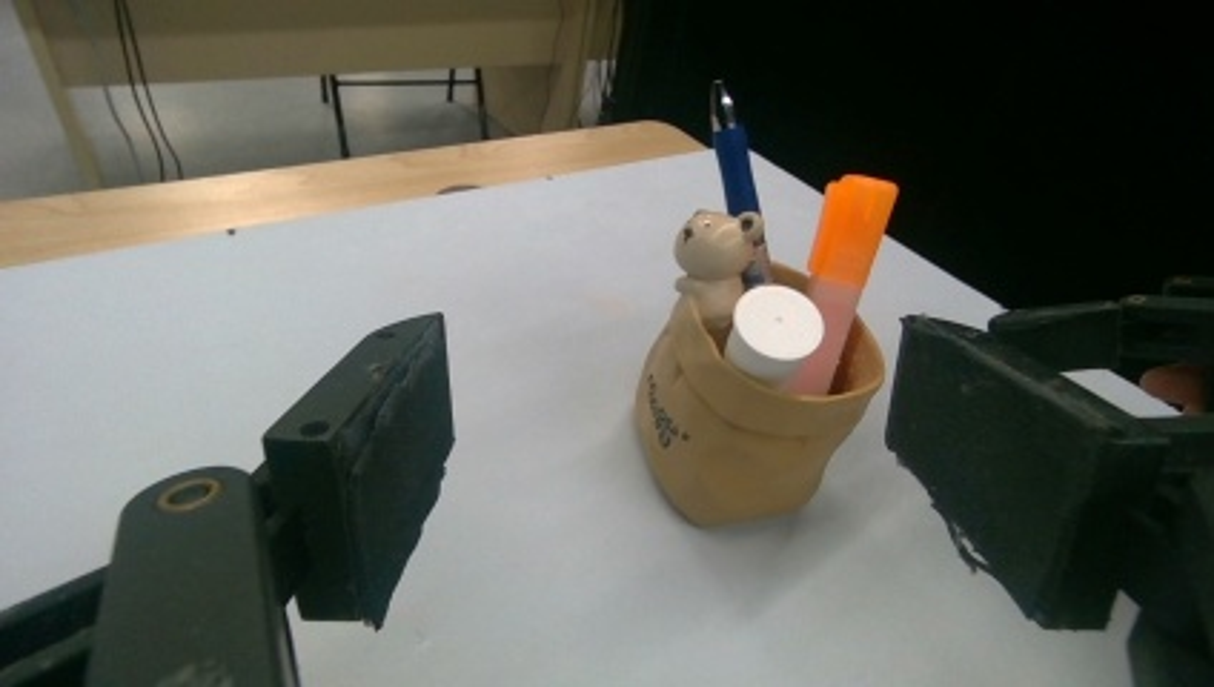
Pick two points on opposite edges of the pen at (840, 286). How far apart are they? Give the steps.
Real size ~ 1.8 cm
Endpoints: (807, 277), (860, 292)
Size in pixels = sqrt((860 - 807)**2 + (292 - 277)**2) = 55 px
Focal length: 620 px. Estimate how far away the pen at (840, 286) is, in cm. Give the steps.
Depth = focal length * real size / size in pixels = 620 * 1.8 / 55 = 20.3 cm
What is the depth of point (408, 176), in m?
0.45
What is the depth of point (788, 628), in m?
0.21
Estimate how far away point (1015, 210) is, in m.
0.89
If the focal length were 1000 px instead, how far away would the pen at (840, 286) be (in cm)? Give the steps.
Depth = focal length * real size / size in pixels = 1000 * 1.8 / 55 = 32.7 cm
